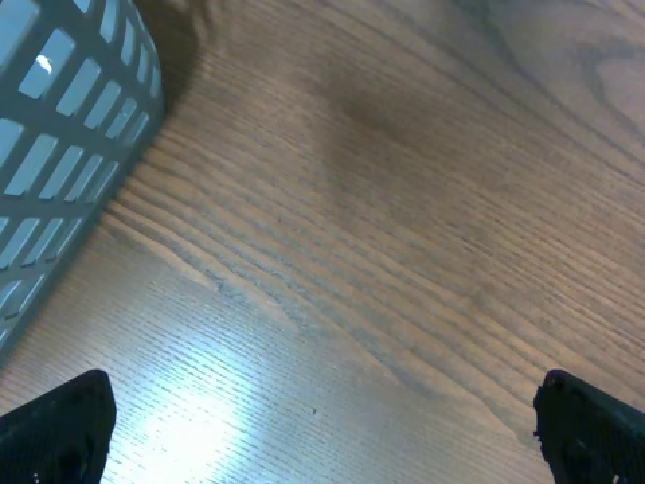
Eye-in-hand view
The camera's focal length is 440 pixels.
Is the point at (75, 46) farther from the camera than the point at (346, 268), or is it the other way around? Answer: The point at (346, 268)
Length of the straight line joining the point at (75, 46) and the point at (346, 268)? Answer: About 192 mm
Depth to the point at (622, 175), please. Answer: About 294 mm
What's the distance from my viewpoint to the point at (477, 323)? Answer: About 290 mm
